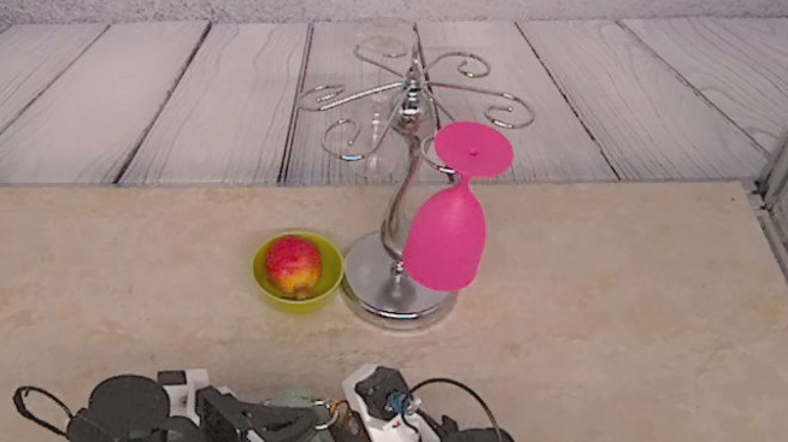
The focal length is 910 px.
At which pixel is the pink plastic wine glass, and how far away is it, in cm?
(447, 231), 91.1 cm
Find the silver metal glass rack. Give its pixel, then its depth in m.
(410, 86), 0.906 m
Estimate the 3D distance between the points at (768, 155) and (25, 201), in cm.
101.3
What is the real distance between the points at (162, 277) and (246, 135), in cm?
22.2
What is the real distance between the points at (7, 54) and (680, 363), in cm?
88.1
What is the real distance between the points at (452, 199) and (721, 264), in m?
0.474
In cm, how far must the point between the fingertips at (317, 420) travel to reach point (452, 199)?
27.1
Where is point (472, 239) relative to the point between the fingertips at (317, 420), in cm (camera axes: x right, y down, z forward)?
16.3, -15.9, 15.1
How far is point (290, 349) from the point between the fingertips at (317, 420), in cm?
29.4
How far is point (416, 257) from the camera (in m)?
0.953
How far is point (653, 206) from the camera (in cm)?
121.8
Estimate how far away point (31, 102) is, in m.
1.170
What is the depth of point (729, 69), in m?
1.133
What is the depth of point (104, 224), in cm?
120.4
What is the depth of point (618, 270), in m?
1.151
